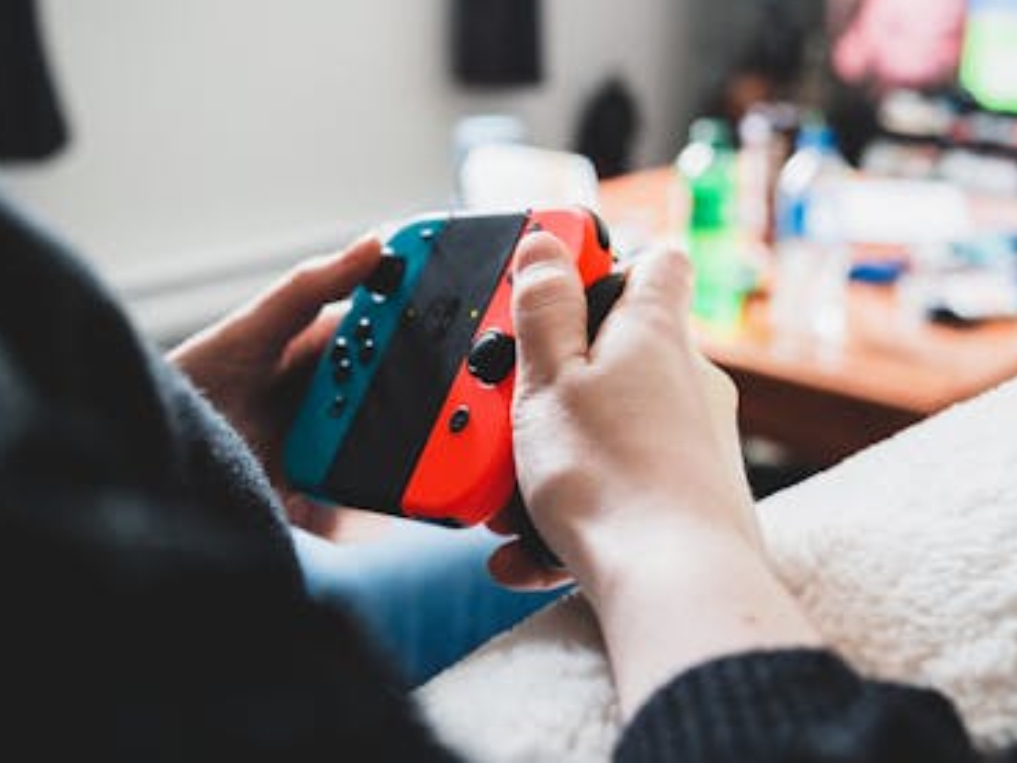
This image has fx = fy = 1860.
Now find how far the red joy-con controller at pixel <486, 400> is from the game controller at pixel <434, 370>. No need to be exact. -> 4 cm.
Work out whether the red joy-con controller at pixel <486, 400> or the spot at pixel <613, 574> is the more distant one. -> The red joy-con controller at pixel <486, 400>.
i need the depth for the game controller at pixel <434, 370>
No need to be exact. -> 58 cm.
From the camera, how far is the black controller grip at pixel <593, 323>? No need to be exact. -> 52 cm.
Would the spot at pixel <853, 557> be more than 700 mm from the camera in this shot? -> No.
